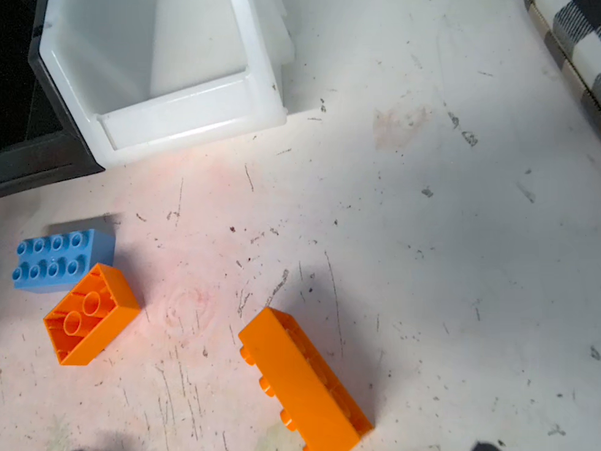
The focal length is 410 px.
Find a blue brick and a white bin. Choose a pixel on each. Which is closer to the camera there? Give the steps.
Blue brick: at (57, 259), depth ≈ 26.5 cm
White bin: at (164, 45), depth ≈ 30.4 cm
Comparison: 26.5 < 30.4
Closer: blue brick
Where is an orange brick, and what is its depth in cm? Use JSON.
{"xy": [298, 380], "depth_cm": 17.4}
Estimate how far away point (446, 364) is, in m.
0.183
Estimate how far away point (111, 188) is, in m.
0.294
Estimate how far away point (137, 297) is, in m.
0.258
